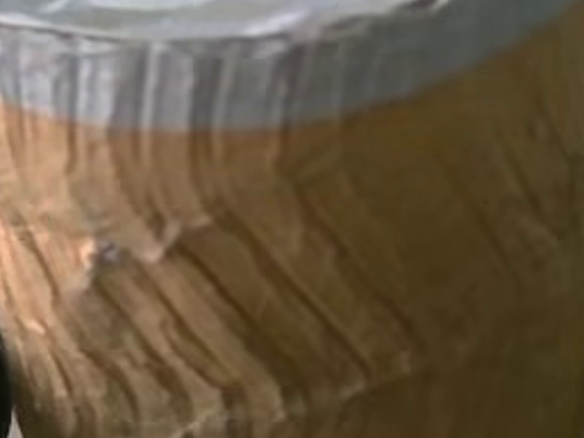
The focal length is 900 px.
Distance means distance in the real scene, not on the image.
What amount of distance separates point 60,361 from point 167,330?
10mm

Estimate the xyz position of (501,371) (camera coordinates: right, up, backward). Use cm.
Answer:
(1.6, -1.1, -6.9)

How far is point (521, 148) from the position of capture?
0.06 meters

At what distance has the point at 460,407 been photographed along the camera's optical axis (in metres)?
0.07

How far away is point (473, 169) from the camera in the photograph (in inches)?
2.35

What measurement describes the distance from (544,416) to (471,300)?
16mm

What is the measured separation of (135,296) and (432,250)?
0.02 metres

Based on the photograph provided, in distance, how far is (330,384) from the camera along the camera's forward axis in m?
0.06

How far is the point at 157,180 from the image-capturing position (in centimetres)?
5.6

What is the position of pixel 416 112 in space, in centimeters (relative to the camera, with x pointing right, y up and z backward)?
(0.8, 0.7, -5.6)

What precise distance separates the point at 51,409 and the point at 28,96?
2.6 centimetres

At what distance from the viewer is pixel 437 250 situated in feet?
0.20

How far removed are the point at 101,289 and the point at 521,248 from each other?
3.0 centimetres

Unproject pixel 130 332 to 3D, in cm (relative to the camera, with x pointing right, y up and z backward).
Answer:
(-1.1, -0.8, -6.2)

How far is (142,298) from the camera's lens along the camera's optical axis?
0.06 m

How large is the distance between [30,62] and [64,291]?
0.02 meters

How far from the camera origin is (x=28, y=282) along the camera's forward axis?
0.06 m

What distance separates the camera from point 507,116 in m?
0.06
